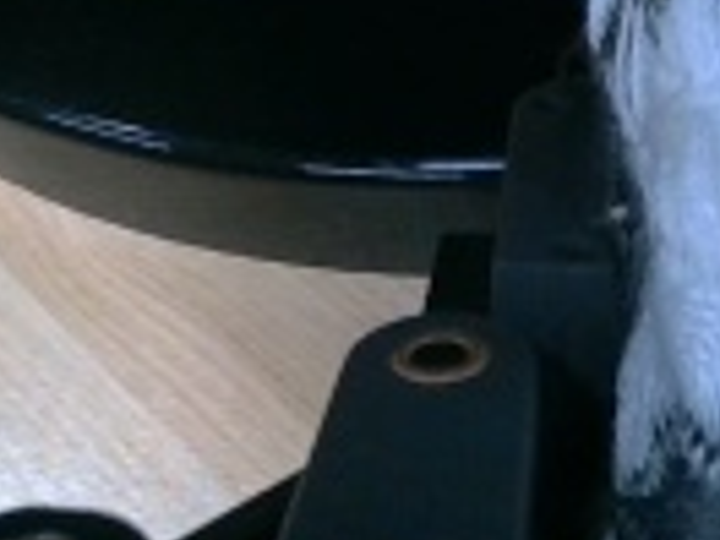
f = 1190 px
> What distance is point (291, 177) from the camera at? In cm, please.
Its depth is about 10.9 cm.
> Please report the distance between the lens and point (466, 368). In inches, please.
About 2.9 in from the camera.
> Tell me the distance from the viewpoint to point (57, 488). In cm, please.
It's 13.5 cm away.
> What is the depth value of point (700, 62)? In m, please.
I'd say 0.071 m.
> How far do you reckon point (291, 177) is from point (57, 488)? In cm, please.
Approximately 4.8 cm.
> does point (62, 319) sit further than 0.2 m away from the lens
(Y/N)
N.
